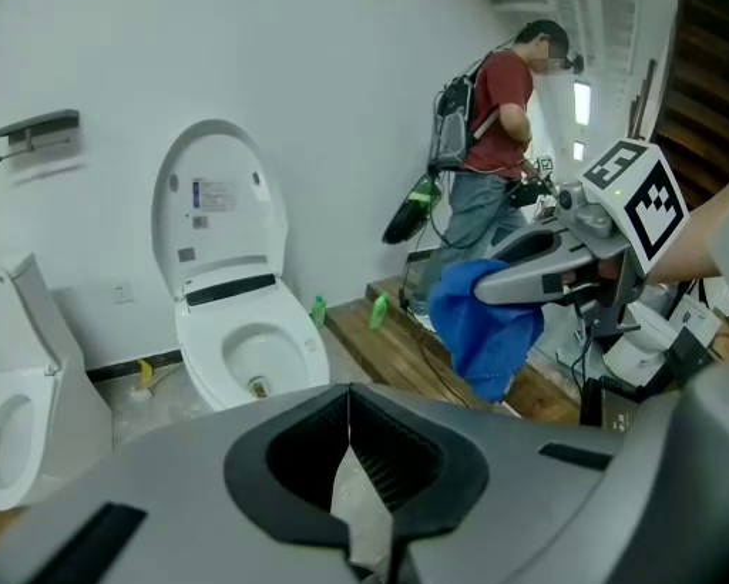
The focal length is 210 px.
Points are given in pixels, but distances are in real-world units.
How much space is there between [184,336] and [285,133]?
0.776 meters

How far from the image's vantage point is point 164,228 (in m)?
0.470

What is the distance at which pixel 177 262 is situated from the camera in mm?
530

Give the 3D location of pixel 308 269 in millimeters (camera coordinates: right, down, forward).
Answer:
(-288, -112, 1076)

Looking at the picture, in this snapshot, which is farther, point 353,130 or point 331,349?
point 331,349

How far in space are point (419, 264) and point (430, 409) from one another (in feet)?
5.631

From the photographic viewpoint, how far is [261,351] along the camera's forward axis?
0.767 m

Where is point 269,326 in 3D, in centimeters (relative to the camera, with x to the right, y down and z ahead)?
(-31.8, 12.2, 68.7)

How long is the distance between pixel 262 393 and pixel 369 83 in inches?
54.86

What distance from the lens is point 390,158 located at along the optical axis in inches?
39.82

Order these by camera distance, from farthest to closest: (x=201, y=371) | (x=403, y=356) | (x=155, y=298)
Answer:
(x=403, y=356), (x=155, y=298), (x=201, y=371)

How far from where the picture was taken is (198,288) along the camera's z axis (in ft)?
1.876

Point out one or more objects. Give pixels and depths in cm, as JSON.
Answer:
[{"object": "toilet", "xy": [251, 352], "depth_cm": 74.8}, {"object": "cloth", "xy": [486, 335], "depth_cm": 20.6}]

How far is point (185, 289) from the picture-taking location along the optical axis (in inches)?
21.70

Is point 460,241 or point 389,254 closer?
point 460,241

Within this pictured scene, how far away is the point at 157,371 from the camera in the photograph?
2.498ft

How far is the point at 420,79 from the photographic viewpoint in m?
0.820

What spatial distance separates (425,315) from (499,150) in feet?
2.858
